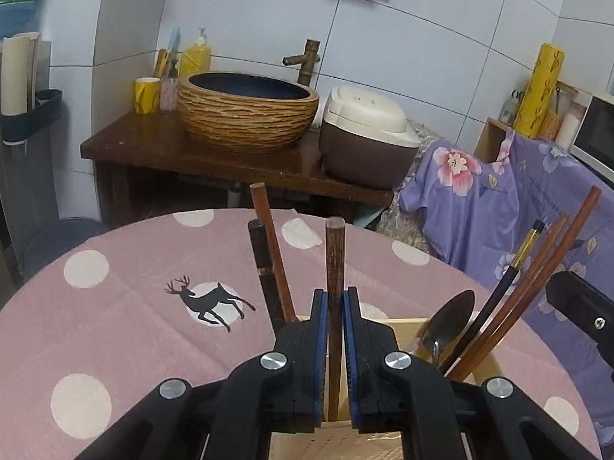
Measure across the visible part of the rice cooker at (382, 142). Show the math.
Physical span ~ 22.0 cm
Edges: (321, 126), (416, 151)
Span in the image = sqrt((416 - 321)**2 + (151 - 126)**2) = 98 px
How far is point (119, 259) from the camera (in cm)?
36.4
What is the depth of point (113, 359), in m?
0.250
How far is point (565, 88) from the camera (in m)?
0.890
